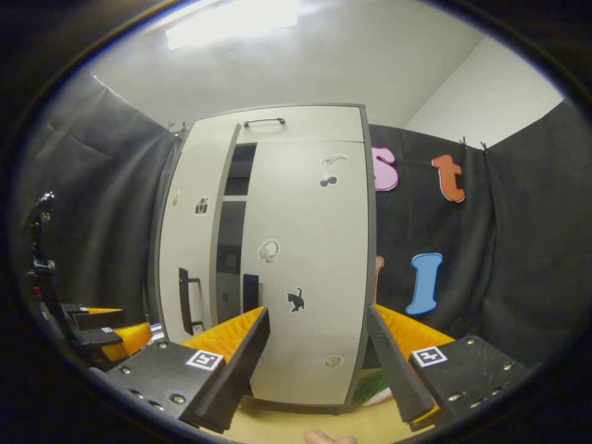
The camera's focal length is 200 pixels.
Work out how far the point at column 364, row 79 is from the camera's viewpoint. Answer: Estimated at 1217 millimetres.
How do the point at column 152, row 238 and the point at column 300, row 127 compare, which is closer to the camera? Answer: The point at column 300, row 127 is nearer.
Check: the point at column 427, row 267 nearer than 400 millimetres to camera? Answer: No.
